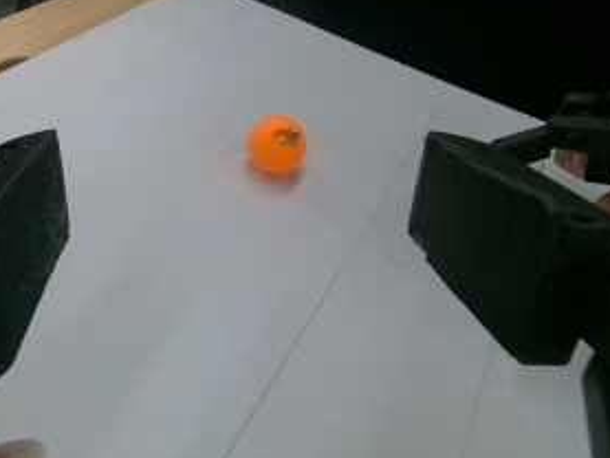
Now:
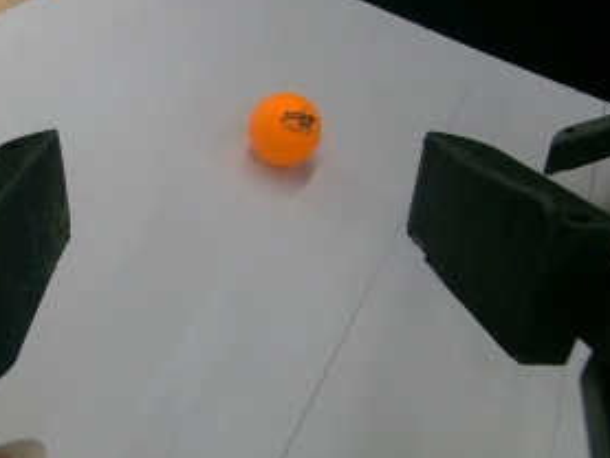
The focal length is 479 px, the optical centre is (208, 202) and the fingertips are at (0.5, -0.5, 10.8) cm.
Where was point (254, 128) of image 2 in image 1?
[252, 143]
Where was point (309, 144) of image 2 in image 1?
[296, 155]
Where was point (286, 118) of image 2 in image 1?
[276, 134]
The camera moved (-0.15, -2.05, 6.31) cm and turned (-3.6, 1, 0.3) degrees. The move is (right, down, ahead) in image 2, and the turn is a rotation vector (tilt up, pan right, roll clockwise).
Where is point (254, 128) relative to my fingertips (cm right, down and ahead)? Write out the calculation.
Same point in image 1: (252, 143)
Lens distortion: small
Without the rotation = (252, 143) rotated by (3.6, -1, -0.3) degrees = (244, 112)
Disparity in y = 112 - 128 = -16 px
Pixels from centre = 112 - 202 = -90 px
Depth = (focal length × move down - pixels from centre × move ahead) / disparity = (479 × (-2.05) - (-90) × 6.31) / (-16) = (-981.95 - (-567.9)) / (-16) = -414.05 / (-16) = 25.9 cm
Right of the camera = (x - centre x) × depth / focal length = (254 - 208) × 25.9 / 479 = 2.5 cm
Down from the camera = (y - centre y) × depth / focal length = (128 - 202) × 25.9 / 479 = -4.0 cm
From the fingertips = (right, down, depth) - fingertips = (2.5, -4.0, 25.9) - (0.5, -0.5, 10.8) = (2.0, -3.5, 15.1) cm
Between the fingers? no
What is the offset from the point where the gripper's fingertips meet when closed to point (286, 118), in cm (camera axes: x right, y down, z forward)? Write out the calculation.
Same point in image 1: (276, 134)
Lens distortion: small, but the shift is too small to rely on once the turn is undone
Depth ≈ 24.8 cm
Right of the camera = (x - centre x) × depth / focal length = (286 - 208) × 24.8 / 479 = 4.0 cm
Down from the camera = (y - centre y) × depth / focal length = (118 - 202) × 24.8 / 479 = -4.3 cm
From the fingertips = (right, down, depth) - fingertips = (4.0, -4.3, 24.8) - (0.5, -0.5, 10.8) = (3.5, -3.8, 14.0) cm
Between the fingers? no
